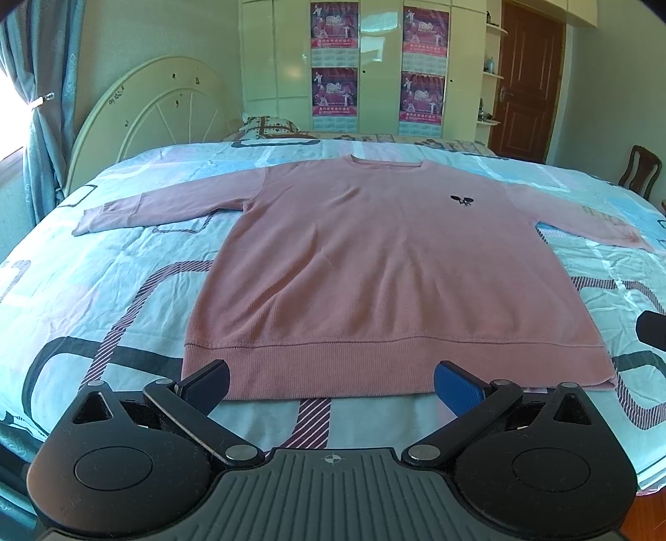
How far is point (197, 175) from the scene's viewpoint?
2.015ft

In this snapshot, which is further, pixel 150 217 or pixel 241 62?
pixel 241 62

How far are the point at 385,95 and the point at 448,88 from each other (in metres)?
0.57

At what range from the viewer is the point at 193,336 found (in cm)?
27.8

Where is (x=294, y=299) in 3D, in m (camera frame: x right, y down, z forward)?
(-0.041, 0.011, 0.321)

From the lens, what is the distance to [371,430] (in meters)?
0.22

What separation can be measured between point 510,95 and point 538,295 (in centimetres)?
340.7

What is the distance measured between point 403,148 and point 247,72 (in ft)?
7.32

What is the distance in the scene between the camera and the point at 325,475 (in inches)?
2.15

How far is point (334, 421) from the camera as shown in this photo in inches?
8.87

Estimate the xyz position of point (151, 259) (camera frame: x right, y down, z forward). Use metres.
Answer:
(-0.258, -0.042, 0.387)

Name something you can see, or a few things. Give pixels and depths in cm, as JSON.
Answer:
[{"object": "bed", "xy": [104, 291], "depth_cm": 33.6}]

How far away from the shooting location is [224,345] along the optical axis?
0.27 meters

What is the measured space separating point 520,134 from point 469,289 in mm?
3560

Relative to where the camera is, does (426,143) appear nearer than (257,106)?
Yes

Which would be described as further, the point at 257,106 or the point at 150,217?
the point at 257,106

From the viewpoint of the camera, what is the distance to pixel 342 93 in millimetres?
2268

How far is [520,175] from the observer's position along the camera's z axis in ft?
2.14
